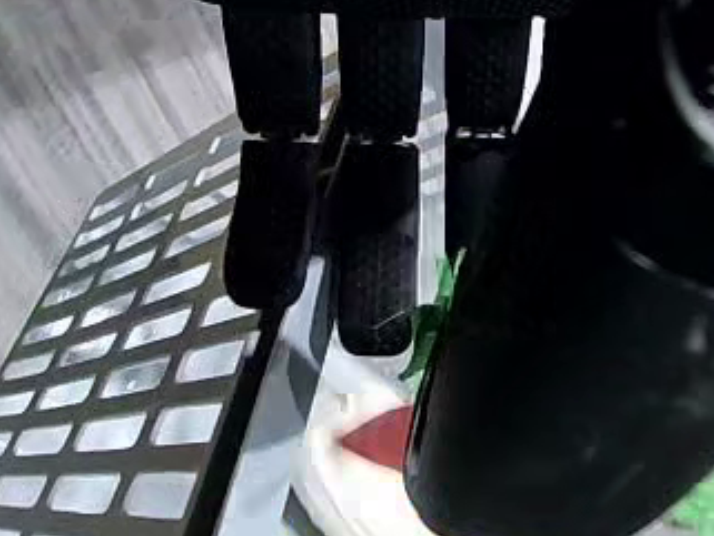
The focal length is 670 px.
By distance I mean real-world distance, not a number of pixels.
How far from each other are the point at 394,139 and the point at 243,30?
1.41 inches

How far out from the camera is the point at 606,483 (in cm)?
7.2

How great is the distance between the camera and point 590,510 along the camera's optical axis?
0.250 feet

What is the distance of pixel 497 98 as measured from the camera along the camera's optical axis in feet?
0.45

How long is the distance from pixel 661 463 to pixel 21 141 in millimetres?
926

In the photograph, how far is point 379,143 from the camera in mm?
136

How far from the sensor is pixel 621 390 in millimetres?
61

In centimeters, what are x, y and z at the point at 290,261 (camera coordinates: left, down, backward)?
(1.2, -0.1, -13.5)

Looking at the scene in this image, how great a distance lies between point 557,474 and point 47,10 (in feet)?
3.35

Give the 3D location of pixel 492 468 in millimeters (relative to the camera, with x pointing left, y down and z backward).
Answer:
(-16, 23, -78)

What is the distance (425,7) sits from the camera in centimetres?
8.2

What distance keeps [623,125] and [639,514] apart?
4.8 cm

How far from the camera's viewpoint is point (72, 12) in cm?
95.5

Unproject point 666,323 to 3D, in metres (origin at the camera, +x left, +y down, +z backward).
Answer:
(-0.026, 0.005, -0.054)

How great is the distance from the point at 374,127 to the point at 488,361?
75mm

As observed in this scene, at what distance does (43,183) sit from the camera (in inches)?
34.82

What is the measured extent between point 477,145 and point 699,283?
0.310 ft

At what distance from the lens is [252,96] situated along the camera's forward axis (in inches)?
5.41
